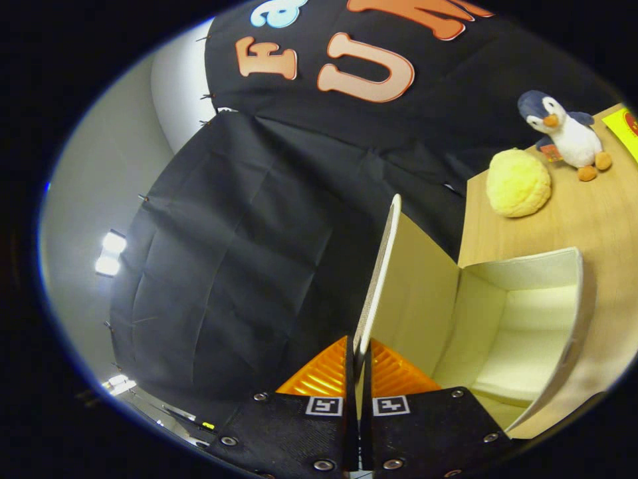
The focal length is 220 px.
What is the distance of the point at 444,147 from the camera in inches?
28.93

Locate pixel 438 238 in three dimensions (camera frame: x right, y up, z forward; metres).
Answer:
(0.584, 0.010, 0.955)

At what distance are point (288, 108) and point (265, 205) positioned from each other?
22.20 inches

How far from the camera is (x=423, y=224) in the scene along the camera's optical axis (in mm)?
959

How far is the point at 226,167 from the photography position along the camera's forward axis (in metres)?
0.98

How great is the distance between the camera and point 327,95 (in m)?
0.71

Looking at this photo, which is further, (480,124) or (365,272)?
(365,272)

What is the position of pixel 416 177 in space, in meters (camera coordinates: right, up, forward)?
(0.451, 0.344, 0.927)

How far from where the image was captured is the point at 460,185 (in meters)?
0.87

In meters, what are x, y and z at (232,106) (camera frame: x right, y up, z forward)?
(-0.547, 0.881, 0.970)

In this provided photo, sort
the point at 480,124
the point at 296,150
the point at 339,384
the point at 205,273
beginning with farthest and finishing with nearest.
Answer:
the point at 296,150 → the point at 205,273 → the point at 480,124 → the point at 339,384

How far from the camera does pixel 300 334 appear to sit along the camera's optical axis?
0.83 meters

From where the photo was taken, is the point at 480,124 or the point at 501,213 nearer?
the point at 501,213

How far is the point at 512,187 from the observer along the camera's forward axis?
291 mm

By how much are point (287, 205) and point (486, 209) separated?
30.36 inches

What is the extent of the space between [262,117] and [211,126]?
33.2 cm

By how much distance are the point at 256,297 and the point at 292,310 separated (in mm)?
159

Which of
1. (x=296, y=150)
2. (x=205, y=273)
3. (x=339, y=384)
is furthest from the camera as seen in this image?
(x=296, y=150)

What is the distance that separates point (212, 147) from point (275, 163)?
423mm

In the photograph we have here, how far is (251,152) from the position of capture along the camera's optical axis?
98.9 centimetres

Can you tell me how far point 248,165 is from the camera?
984 mm

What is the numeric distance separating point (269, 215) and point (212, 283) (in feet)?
1.36
